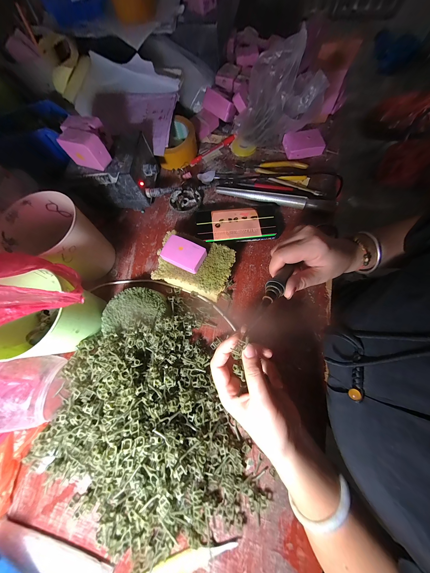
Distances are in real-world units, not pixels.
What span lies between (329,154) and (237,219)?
11.42 inches

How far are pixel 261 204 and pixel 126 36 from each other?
16.67 inches

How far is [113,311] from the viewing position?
0.962 feet

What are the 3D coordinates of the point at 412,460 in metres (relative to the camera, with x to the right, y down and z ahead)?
(0.156, 0.138, 0.145)

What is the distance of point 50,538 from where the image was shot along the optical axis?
0.795 ft

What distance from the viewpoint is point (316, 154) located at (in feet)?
1.397

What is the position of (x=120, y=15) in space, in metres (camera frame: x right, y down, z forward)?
(-0.194, -0.556, 0.377)

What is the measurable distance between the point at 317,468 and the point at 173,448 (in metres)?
0.161

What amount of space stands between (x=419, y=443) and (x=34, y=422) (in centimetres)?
40.2

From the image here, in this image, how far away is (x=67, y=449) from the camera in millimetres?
251

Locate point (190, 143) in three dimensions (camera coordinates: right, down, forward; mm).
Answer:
(-55, -319, 410)

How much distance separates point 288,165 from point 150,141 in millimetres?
311

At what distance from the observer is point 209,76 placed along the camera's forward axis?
44.7 centimetres

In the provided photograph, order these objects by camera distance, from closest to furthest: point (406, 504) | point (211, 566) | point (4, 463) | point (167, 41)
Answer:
1. point (406, 504)
2. point (211, 566)
3. point (4, 463)
4. point (167, 41)

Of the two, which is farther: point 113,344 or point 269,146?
point 269,146

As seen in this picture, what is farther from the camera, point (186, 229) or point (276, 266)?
point (186, 229)

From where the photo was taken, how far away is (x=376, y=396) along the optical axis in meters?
0.176

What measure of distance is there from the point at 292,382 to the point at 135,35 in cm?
71.1

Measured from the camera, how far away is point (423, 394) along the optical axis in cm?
15.1

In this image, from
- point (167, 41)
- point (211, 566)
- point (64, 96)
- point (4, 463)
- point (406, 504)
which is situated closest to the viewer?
point (406, 504)

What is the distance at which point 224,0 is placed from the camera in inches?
15.66

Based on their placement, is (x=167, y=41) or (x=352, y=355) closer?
(x=352, y=355)

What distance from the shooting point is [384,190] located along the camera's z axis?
4.325ft
